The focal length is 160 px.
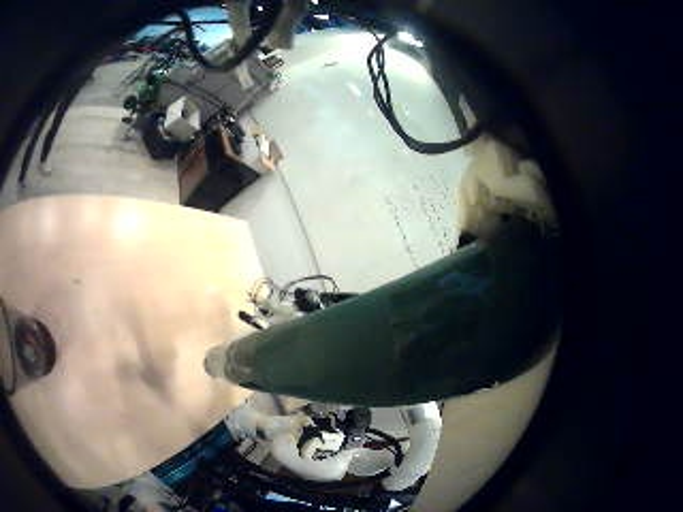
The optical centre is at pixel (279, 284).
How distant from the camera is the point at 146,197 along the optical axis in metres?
1.003

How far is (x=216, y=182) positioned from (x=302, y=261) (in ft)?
3.285

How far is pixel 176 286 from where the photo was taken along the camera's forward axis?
43.1 cm

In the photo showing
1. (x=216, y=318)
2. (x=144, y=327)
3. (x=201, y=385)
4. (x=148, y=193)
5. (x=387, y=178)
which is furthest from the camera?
(x=148, y=193)

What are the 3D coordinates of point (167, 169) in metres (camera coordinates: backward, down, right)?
(-1.214, -1.197, -1.155)

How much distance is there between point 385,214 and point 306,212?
558 mm

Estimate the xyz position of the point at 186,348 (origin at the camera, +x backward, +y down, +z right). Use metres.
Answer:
(-0.403, 0.188, -0.264)

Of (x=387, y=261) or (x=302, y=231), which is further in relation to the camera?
(x=302, y=231)

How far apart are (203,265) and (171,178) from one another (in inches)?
59.01

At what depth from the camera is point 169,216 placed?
0.459 m

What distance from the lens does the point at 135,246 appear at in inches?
13.65

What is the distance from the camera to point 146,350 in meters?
0.307

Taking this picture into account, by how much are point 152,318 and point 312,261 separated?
1023 mm

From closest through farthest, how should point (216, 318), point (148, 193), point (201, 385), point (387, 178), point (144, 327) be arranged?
1. point (144, 327)
2. point (201, 385)
3. point (216, 318)
4. point (387, 178)
5. point (148, 193)

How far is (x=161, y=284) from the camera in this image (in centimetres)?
39.3

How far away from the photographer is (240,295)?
2.126ft

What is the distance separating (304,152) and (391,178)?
709 millimetres

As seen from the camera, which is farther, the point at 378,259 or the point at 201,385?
the point at 378,259

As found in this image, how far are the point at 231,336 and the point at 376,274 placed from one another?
934 millimetres

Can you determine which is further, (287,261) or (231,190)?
(231,190)

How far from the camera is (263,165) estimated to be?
112.3 cm

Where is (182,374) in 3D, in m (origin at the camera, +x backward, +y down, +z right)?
(-0.364, 0.252, -0.265)

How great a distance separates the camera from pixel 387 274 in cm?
90.5
